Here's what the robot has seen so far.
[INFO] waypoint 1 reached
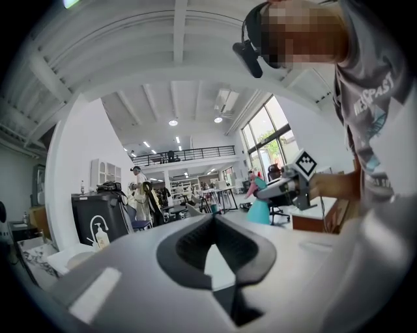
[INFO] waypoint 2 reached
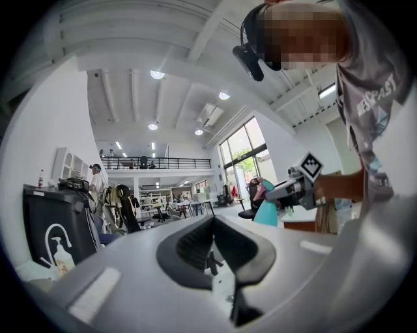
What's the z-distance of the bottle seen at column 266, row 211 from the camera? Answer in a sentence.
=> I'd say 0.26 meters.
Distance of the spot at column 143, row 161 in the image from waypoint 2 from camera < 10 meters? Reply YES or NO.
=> YES.
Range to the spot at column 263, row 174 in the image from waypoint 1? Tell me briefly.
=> 5.36 meters.
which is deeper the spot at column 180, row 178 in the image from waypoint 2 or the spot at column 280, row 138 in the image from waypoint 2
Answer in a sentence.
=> That's the spot at column 180, row 178 in the image from waypoint 2.
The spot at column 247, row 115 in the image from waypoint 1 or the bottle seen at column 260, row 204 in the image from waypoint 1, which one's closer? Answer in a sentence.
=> I'd say the bottle seen at column 260, row 204 in the image from waypoint 1.
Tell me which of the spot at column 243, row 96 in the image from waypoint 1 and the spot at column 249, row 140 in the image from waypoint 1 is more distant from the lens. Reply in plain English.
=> The spot at column 249, row 140 in the image from waypoint 1, I'd say.
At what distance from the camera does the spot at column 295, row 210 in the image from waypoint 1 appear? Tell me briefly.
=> 0.90 meters.
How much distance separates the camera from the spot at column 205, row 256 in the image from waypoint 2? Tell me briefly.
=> Roughly 0.08 meters.
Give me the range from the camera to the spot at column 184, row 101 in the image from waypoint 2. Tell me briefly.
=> About 4.91 meters.
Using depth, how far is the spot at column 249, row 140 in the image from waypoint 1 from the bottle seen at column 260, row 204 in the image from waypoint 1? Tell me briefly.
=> 6.82 meters or so.
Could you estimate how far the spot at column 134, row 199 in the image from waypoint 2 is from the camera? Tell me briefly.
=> Close to 3.87 meters.
